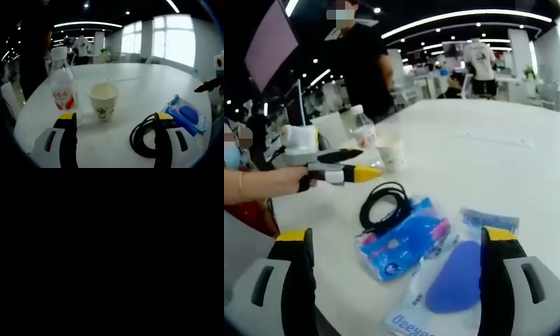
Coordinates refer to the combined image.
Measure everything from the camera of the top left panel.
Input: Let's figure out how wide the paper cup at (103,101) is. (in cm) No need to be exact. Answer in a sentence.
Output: The physical width of the paper cup at (103,101) comes out to 6 centimetres.
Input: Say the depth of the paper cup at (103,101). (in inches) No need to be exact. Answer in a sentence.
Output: The paper cup at (103,101) lies at roughly 5 inches from the camera.
